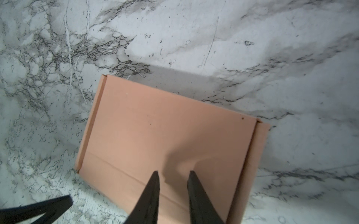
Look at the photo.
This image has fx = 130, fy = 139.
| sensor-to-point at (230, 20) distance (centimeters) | 13.4 |
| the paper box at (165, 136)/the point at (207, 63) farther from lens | point at (207, 63) |
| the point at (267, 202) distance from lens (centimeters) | 11.2 |
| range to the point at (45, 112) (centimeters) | 22.2 |
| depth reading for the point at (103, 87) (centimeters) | 12.9 |
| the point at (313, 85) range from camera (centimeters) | 11.0 |
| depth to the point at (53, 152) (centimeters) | 20.8 |
